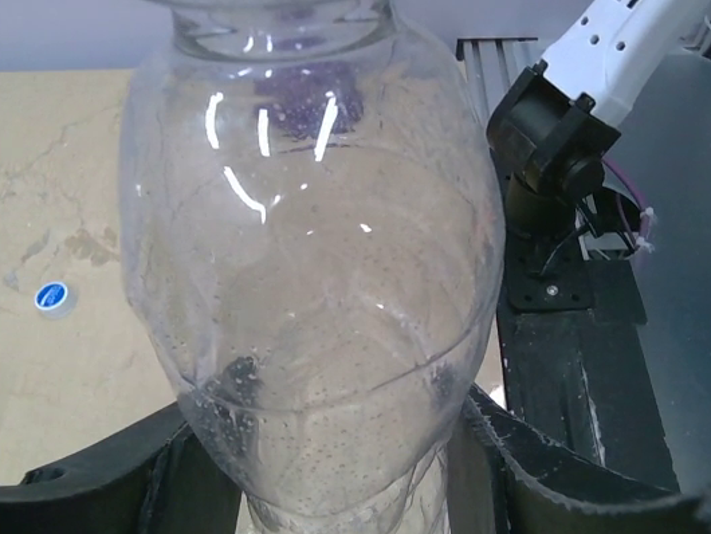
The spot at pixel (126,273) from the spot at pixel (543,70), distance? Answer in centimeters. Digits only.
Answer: 39.2
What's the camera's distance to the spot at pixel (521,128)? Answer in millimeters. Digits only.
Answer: 387
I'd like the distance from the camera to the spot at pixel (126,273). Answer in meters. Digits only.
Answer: 0.488
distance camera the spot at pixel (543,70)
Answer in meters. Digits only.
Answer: 0.374
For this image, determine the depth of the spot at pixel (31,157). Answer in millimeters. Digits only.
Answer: 600
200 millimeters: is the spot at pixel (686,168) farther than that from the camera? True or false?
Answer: True.
